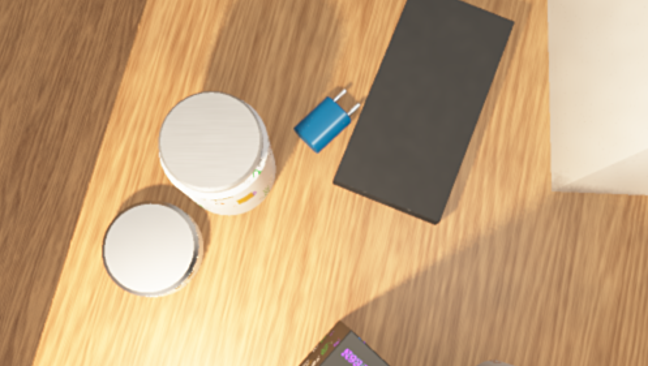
What's the z-distance of the plug seen at 325,123 from the camera? Roughly is fine.
26 inches

From where this photo was taken, how far away is the surface at 368,186? Roughly is fine.
25 inches

Can you see whether the surface at 72,125 or the surface at 411,361 is farther from the camera?
the surface at 72,125

I want to know how far the surface at 117,229 is from the camera. Roughly is fine.
25 inches

does the box seen at 424,104 exceed 50 inches in distance from the camera
Reply YES or NO.
NO

distance camera the surface at 573,176
Roughly is fine.
24 inches

